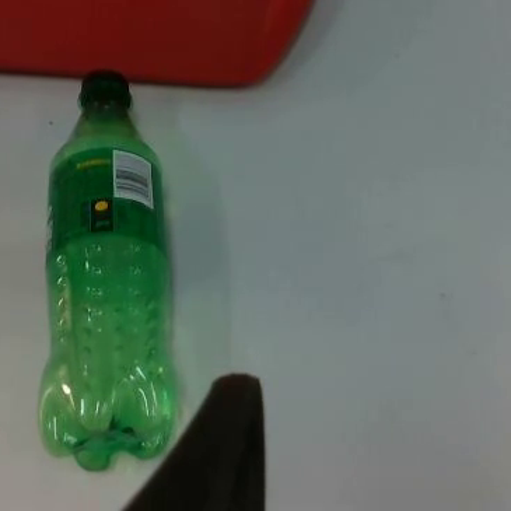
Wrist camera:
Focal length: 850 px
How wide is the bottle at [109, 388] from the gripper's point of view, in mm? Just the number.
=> 59
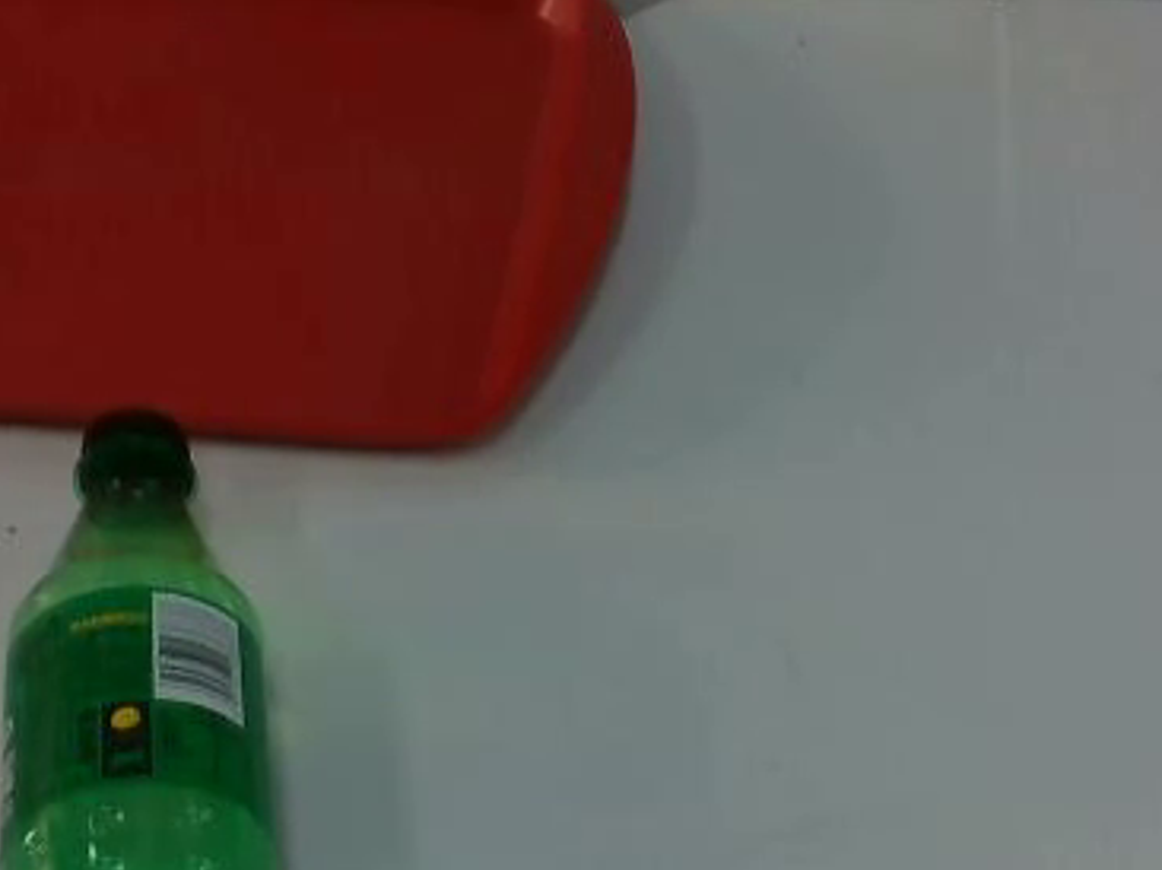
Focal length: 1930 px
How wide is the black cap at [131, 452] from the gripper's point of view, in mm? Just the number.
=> 27
